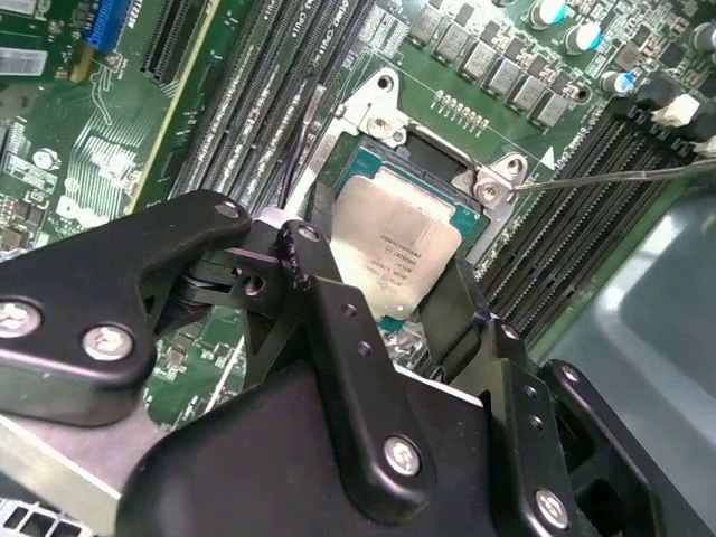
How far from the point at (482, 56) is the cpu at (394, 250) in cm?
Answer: 7.0
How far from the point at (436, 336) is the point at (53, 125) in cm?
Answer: 15.2
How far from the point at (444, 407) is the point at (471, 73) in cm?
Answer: 11.3
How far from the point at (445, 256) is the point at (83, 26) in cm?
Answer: 13.0
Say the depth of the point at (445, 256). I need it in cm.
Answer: 14.5
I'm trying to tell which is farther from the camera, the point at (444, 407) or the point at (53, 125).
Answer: point at (53, 125)
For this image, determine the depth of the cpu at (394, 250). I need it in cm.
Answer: 14.3
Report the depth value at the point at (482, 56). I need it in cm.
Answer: 14.4
